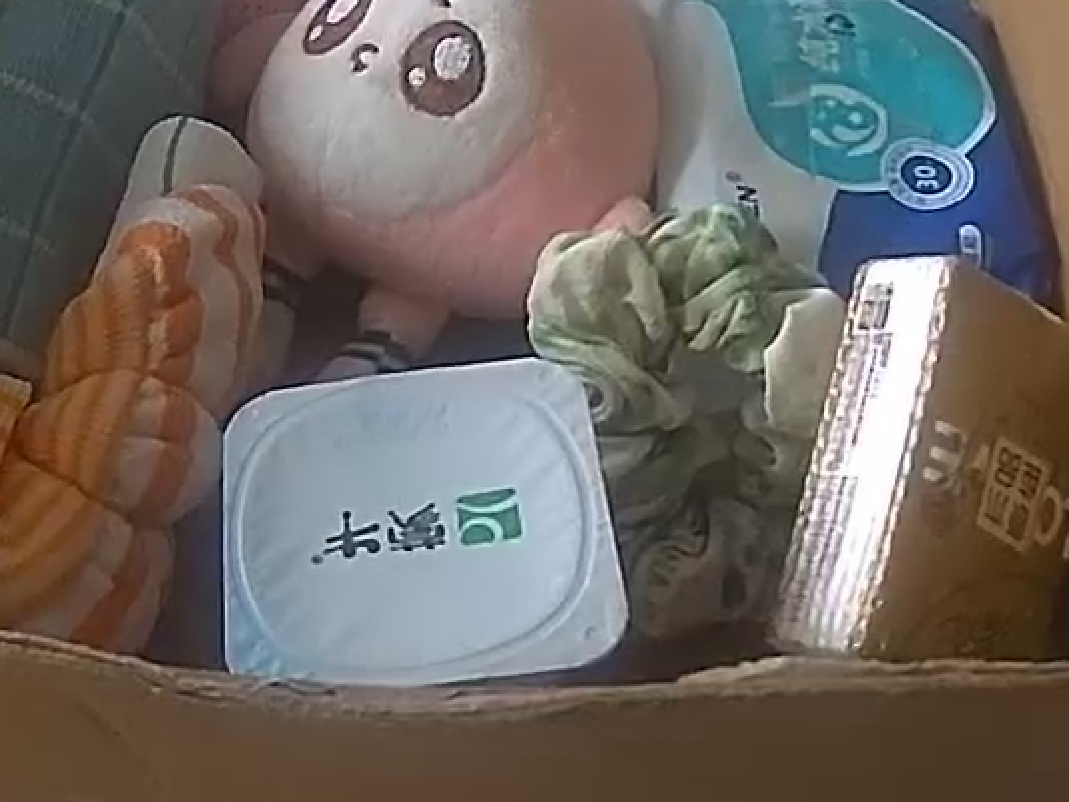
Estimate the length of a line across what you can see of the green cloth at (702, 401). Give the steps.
Real span ≈ 7.7 cm
Edges: (658, 219), (754, 615)
Span in the image = √((754 - 658)² + (615 - 219)²) = 407 px
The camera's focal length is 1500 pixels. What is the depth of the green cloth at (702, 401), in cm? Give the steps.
Distance from the camera = focal length · real span / span in the image = 1500 · 7.7 / 407 = 28.4 cm
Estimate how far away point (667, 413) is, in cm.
27.0
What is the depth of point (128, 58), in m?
0.31
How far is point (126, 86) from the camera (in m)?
0.31
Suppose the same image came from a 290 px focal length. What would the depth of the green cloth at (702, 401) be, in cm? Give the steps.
Distance from the camera = focal length · real span / span in the image = 290 · 7.7 / 407 = 5.5 cm
